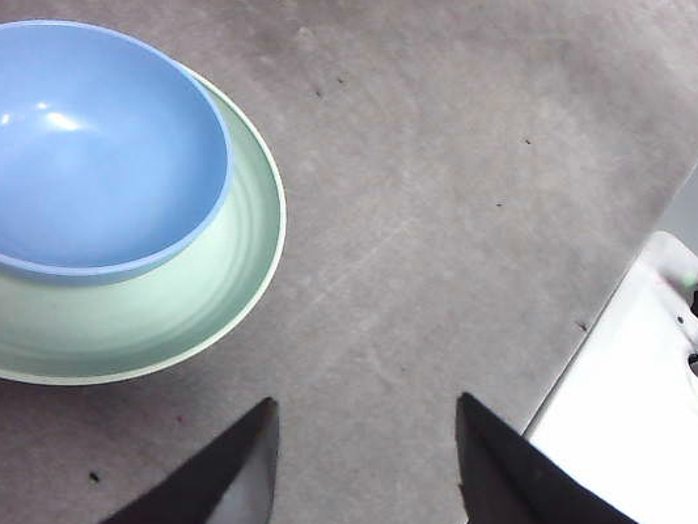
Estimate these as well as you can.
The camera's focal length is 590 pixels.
The estimated depth of the blue bowl @ <73, 146> from the camera is 11.8 in.
Weighing the point at <58, 511> against the point at <383, 377> for camera distance, the nearer is the point at <58, 511>.
The camera sees the point at <245, 290> at a depth of 11.6 in.
The Euclidean distance from the point at <223, 482> to the blue bowl @ <73, 146> measures 10.2 in.
